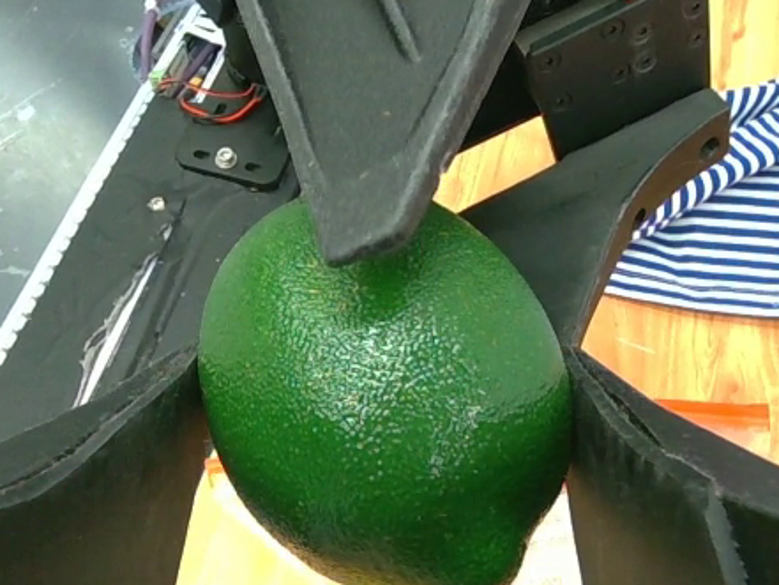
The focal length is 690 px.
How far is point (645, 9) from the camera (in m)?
0.172
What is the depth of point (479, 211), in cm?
20.1
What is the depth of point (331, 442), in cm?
10.5
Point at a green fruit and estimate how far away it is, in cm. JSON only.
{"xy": [387, 395], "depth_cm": 10.5}
